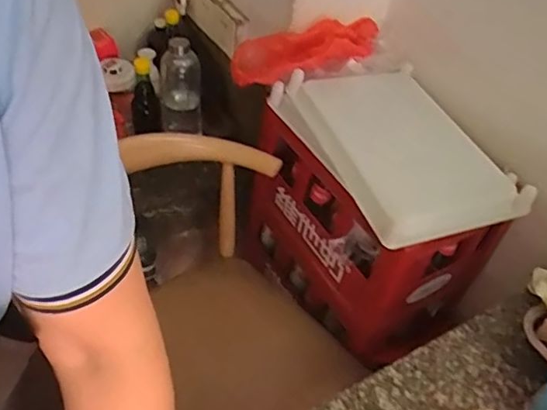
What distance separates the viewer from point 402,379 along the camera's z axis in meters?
0.67

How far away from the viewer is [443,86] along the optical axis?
1.08 metres

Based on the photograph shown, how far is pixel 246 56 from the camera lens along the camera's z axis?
100.4cm

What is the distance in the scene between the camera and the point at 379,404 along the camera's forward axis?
643 millimetres

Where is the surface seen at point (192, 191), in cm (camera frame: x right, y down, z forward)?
(-17.8, -2.9, 118.8)

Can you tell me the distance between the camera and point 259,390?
96.6 centimetres

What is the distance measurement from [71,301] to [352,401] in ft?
1.46

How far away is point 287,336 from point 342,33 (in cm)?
58.1

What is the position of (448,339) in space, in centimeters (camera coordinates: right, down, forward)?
(22.9, 17.5, 71.3)

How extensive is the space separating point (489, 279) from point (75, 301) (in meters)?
0.91

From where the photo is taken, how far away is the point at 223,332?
3.437ft

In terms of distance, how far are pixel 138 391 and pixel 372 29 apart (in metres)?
0.94

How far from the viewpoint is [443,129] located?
37.77 inches

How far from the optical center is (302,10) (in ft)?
4.70

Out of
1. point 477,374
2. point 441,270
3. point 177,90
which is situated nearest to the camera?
point 477,374

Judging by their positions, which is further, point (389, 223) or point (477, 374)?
point (389, 223)

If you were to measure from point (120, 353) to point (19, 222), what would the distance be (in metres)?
0.12

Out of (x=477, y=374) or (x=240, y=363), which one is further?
(x=240, y=363)

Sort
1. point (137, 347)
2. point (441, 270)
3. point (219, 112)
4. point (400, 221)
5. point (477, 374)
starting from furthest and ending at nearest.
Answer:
point (219, 112) > point (441, 270) > point (400, 221) > point (477, 374) > point (137, 347)

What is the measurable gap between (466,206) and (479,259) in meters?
0.27

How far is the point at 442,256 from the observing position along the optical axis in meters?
0.95

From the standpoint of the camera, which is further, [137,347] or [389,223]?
[389,223]

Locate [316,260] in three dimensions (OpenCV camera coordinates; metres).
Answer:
(0.085, 0.110, 1.063)
